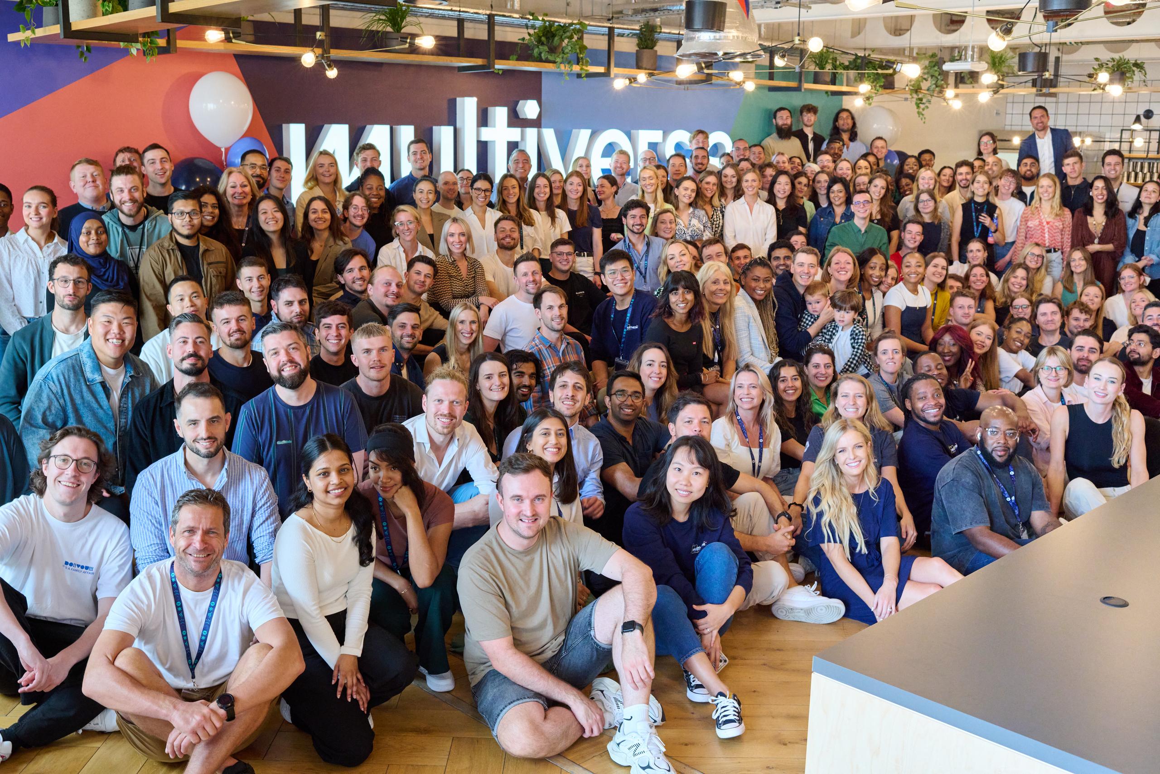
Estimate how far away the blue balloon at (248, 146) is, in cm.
795.3
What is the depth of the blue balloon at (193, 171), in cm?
735.9
